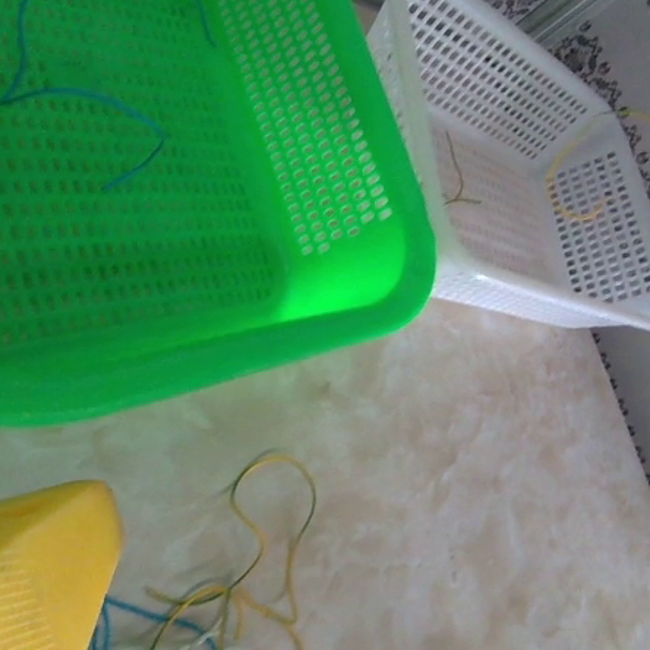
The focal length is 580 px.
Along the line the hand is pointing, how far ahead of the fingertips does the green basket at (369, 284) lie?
Roughly 22.5cm ahead of the tips.
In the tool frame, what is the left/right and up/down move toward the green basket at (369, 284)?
Go 2.0cm left and 6.0cm down.
